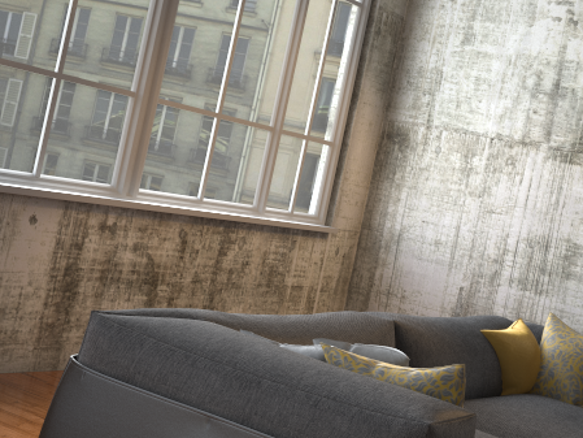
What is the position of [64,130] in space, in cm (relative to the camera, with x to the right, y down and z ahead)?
(-120, -48, 630)

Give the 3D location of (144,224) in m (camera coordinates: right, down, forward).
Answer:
(-0.85, 0.03, 6.85)

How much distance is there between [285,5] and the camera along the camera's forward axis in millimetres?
7628

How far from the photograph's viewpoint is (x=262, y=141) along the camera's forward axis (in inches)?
304

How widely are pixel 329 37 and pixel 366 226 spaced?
60.7 inches

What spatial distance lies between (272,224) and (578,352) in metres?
3.06

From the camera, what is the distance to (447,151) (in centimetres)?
845

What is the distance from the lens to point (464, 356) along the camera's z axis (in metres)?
4.82

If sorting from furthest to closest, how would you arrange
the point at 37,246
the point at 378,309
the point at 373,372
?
the point at 378,309 > the point at 37,246 > the point at 373,372

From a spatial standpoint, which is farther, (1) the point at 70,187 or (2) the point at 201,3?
(2) the point at 201,3

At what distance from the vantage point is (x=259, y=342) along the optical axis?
336cm

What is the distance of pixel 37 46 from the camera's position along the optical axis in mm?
6029

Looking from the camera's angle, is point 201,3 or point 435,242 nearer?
point 201,3

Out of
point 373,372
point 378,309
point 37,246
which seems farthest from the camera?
point 378,309

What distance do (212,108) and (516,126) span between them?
7.51 ft

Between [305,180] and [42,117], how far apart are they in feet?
8.24

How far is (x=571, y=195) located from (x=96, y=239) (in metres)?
3.31

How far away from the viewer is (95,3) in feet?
20.6

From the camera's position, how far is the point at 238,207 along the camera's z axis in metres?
7.64

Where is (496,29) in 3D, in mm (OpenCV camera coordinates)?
(1502, -1391, 8298)

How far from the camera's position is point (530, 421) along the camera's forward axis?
14.5 feet

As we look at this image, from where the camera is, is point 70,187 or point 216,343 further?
point 70,187

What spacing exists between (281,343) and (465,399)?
1449 mm
